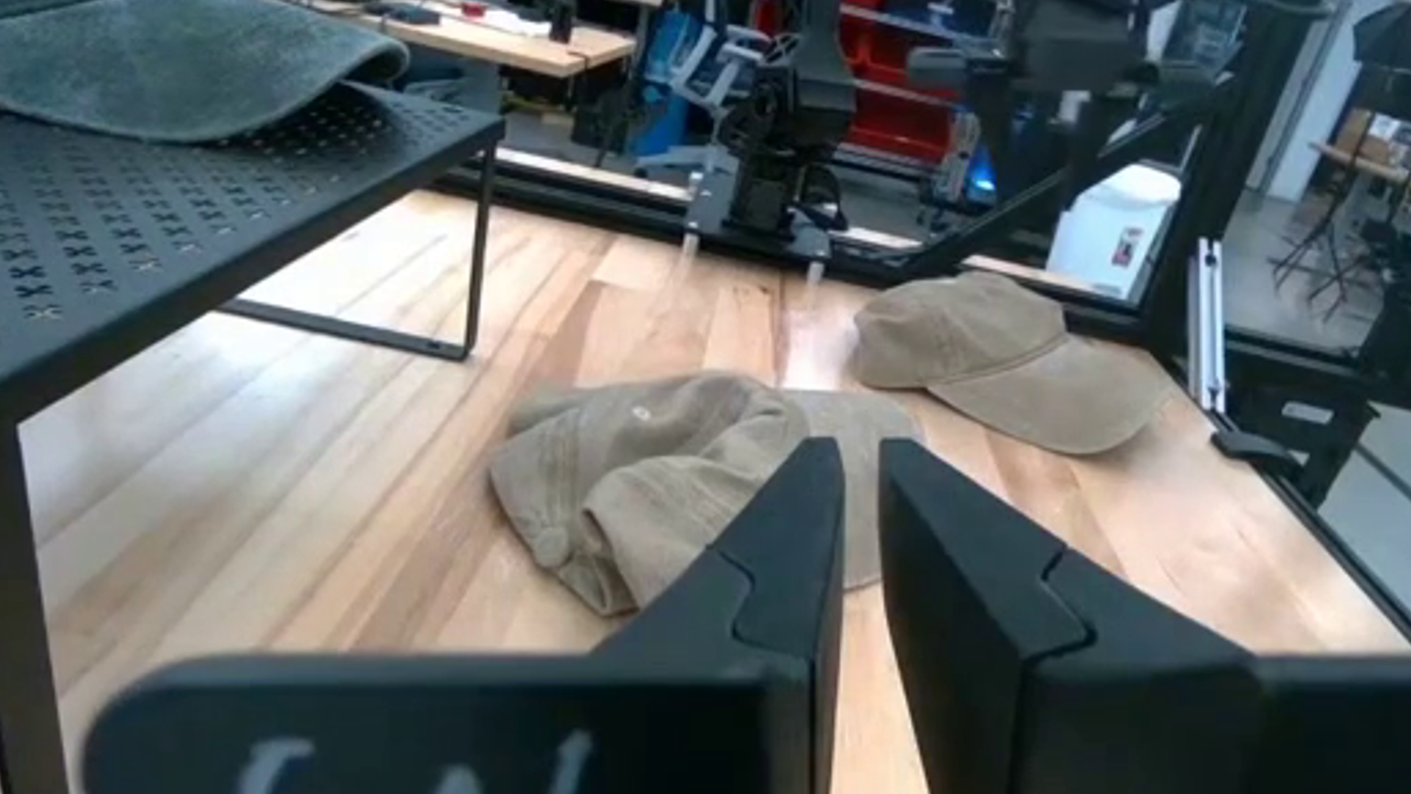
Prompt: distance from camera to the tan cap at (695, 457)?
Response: The tan cap at (695, 457) sits about 36.6 cm away.

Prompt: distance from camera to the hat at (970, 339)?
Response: The hat at (970, 339) sits about 58.3 cm away.

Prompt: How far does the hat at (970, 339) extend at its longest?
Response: Maybe 19.8 cm.

